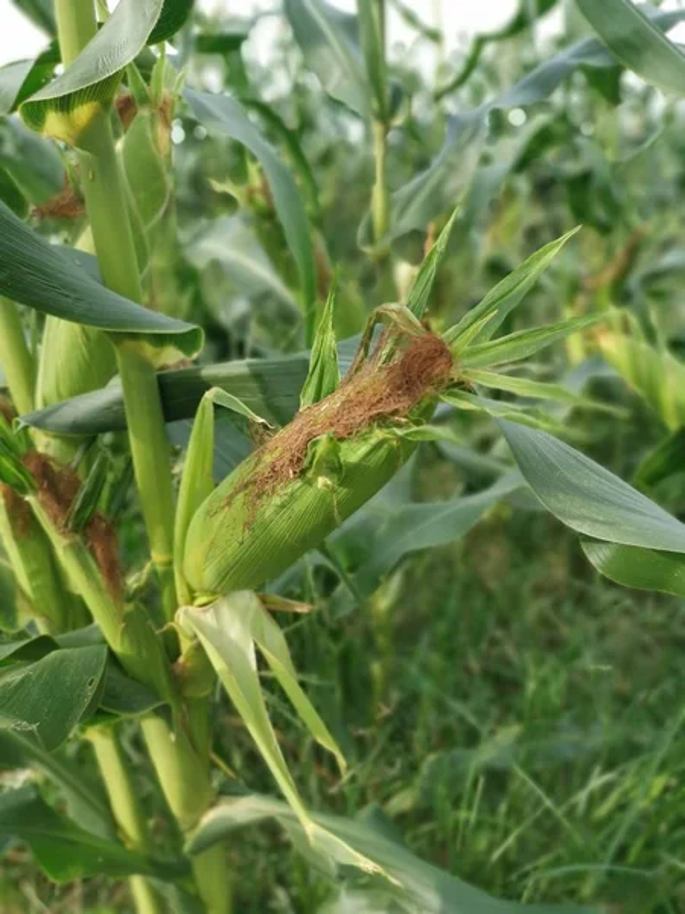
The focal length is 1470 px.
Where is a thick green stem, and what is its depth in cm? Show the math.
Pixel: (131, 354)
Edge pixels: (95, 121), (172, 614)
Apparent span = sqrt((172 - 95)**2 + (614 - 121)**2) = 499 px
Actual span ~ 29.6 cm
Depth = focal length * actual span / apparent span = 1470 * 29.6 / 499 = 87.2 cm
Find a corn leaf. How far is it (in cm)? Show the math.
Pixel: (186, 396)
Edge pixels: (25, 421), (305, 375)
Apparent span = sqrt((305 - 25)**2 + (421 - 375)**2) = 284 px
Actual span ~ 17.1 cm
Depth = focal length * actual span / apparent span = 1470 * 17.1 / 284 = 88.5 cm
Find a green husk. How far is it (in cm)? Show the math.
Pixel: (318, 466)
Edge pixels: (191, 588), (440, 341)
Apparent span = sqrt((440 - 191)**2 + (588 - 341)**2) = 351 px
Actual span ~ 18.4 cm
Depth = focal length * actual span / apparent span = 1470 * 18.4 / 351 = 77.1 cm
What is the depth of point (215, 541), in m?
0.818
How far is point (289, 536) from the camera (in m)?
0.795
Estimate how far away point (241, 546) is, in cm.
80.6
